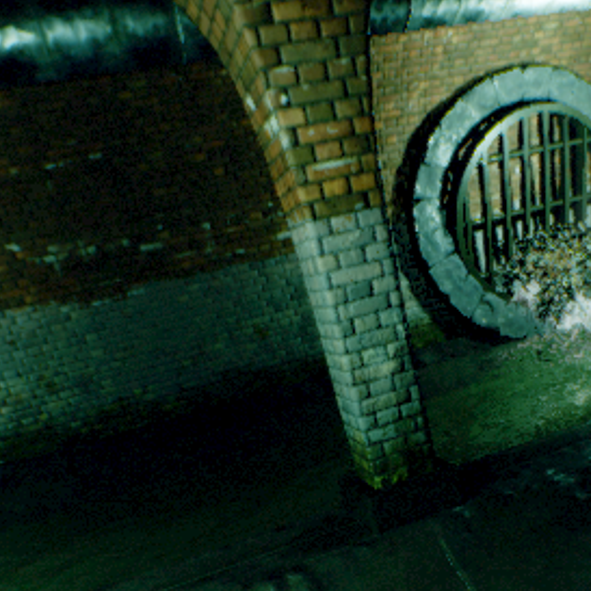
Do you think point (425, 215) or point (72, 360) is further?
point (425, 215)

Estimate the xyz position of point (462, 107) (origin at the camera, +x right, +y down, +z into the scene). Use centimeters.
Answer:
(212, -225, 906)

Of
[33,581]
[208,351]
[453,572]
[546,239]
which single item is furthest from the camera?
[546,239]

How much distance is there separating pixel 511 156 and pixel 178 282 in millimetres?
4456

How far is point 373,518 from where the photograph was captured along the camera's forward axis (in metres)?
3.85

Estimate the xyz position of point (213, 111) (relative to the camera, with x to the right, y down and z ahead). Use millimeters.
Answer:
(-823, -1911, 8458)

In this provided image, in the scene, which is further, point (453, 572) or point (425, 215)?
point (425, 215)

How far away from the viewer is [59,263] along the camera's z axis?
27.7 feet

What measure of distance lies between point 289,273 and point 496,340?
3022 mm

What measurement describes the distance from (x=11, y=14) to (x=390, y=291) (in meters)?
3.72

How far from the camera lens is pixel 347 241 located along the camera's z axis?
13.0 feet

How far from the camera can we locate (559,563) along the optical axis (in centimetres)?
342

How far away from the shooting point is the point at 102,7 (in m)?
6.07

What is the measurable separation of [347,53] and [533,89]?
6.17 m

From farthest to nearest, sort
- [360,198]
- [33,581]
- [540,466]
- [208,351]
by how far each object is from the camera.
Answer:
[208,351], [33,581], [540,466], [360,198]

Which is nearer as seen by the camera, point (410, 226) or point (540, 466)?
point (540, 466)

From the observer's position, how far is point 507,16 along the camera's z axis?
23.2 feet

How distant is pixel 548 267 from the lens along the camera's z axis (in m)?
9.58

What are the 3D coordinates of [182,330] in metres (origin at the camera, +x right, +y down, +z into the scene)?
(-1.30, 0.48, 8.72)

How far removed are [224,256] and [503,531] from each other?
5.77 metres

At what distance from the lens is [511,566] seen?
11.4ft

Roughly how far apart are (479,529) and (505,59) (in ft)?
23.2

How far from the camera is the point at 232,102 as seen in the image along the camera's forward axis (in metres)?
8.47
